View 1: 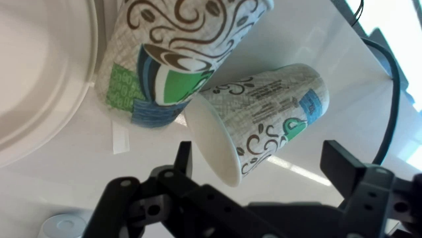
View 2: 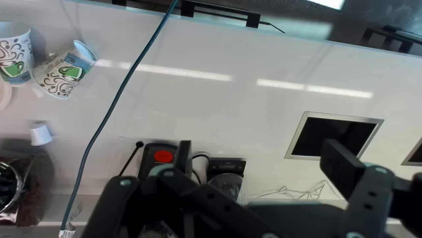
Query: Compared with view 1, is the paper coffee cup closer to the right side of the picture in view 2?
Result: no
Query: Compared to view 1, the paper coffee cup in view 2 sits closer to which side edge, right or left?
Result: left
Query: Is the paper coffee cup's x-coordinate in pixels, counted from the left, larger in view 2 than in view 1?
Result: no
